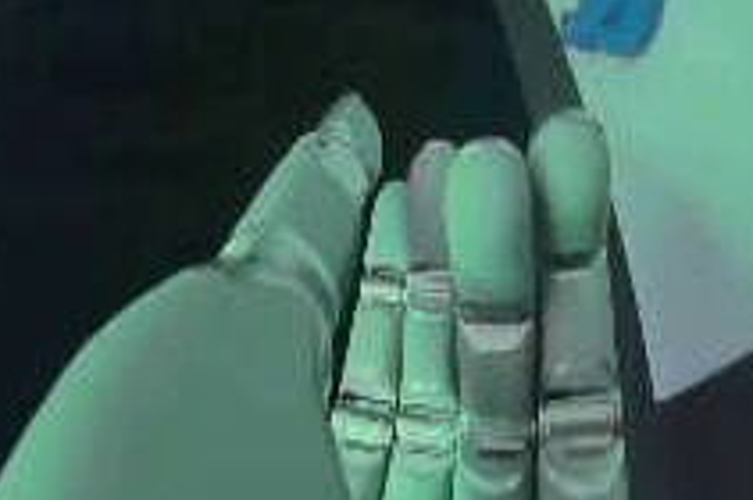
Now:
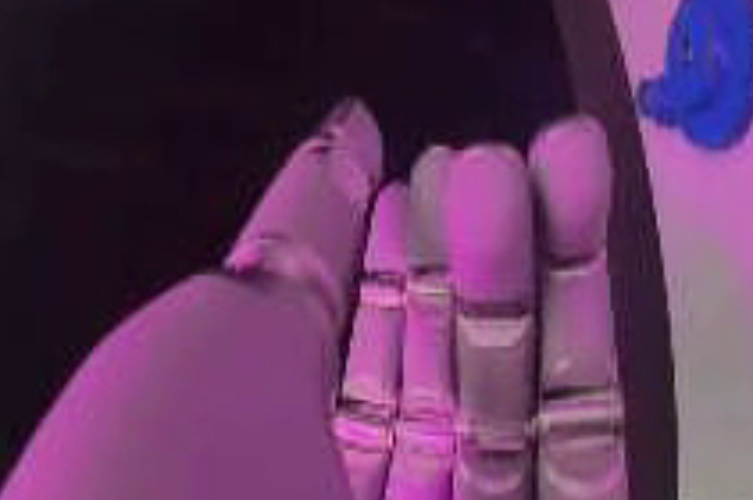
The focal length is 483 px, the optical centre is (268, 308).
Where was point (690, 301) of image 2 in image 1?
[632, 199]
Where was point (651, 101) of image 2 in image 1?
[571, 31]
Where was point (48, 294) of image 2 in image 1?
[27, 340]
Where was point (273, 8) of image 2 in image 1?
[221, 33]
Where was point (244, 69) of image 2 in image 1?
[199, 94]
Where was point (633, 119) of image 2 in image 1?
[560, 53]
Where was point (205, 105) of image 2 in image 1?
[164, 134]
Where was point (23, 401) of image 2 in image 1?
[12, 448]
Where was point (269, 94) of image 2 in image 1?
[225, 114]
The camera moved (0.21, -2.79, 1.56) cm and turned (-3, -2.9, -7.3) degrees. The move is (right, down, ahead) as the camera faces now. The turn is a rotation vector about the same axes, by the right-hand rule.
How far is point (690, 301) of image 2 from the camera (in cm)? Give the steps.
In image 1: (632, 199)
Lens distortion: too large to triangulate
Estimated depth ≈ 17.5 cm
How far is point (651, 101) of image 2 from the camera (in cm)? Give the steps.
In image 1: (571, 31)
Lens distortion: too large to triangulate
Estimated depth ≈ 17.9 cm
